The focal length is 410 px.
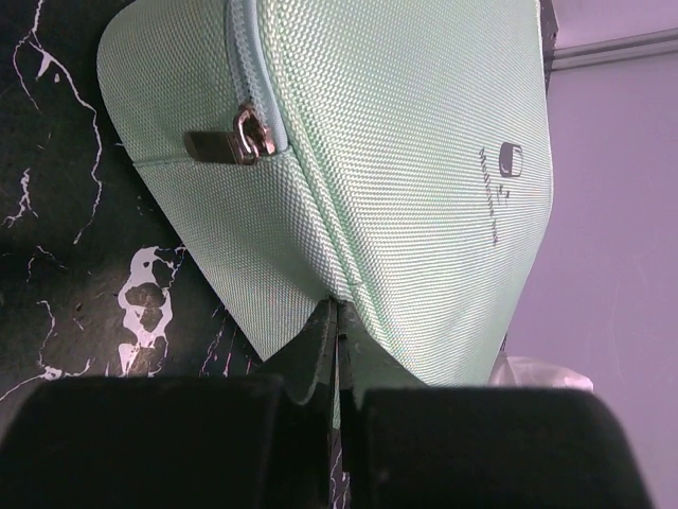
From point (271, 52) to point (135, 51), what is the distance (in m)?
0.058

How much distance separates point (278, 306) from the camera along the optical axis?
0.538 ft

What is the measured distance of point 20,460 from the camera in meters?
0.030

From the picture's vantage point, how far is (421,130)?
142 mm

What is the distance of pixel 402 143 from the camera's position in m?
0.135

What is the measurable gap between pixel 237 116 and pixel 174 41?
1.29 inches

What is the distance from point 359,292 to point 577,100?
742 mm

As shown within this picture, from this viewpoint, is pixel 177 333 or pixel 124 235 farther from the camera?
pixel 177 333

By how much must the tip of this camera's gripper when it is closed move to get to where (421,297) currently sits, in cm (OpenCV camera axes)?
(3.2, -0.5, 0.6)

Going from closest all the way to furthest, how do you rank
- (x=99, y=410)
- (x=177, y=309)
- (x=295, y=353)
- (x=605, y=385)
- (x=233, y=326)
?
1. (x=99, y=410)
2. (x=295, y=353)
3. (x=177, y=309)
4. (x=233, y=326)
5. (x=605, y=385)

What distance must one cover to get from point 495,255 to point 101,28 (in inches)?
7.63

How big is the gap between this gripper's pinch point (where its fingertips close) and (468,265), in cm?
7.0

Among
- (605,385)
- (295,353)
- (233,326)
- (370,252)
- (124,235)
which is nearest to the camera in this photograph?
(295,353)

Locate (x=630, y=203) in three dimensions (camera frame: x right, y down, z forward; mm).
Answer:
(442, -84, 622)

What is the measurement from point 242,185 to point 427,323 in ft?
0.291

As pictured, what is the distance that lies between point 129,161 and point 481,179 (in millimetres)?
148

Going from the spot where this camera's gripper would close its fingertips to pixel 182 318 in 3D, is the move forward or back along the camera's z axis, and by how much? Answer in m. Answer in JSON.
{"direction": "forward", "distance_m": 0.042}

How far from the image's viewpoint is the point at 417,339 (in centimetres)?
16.0

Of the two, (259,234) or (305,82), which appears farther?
(259,234)

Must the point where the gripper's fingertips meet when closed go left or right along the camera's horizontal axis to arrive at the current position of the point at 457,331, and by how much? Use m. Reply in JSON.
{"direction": "right", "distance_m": 0.055}

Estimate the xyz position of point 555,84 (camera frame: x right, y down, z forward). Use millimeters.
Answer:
(379, -306, 720)

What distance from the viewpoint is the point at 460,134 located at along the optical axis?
0.163 m

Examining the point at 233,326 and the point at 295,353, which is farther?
the point at 233,326

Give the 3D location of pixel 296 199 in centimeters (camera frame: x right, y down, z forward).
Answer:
(-1.2, -1.6, 11.4)

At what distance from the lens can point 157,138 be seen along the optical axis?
0.450ft

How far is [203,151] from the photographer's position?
0.122 metres

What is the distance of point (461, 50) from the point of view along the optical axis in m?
0.158
